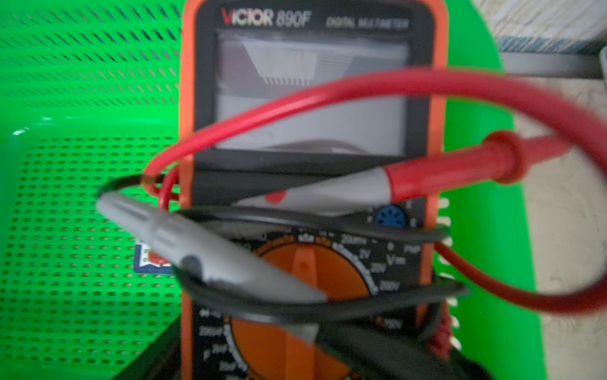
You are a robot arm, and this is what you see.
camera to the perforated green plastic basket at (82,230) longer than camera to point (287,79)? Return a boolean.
True
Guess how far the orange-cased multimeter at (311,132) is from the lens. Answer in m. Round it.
Approximately 0.06 meters.
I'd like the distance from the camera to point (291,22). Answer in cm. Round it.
Its depth is about 6 centimeters.
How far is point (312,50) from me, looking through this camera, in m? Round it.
About 0.06 meters from the camera.
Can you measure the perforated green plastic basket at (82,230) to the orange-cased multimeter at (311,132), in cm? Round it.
Roughly 22 centimeters.
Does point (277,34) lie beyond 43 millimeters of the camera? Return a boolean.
True
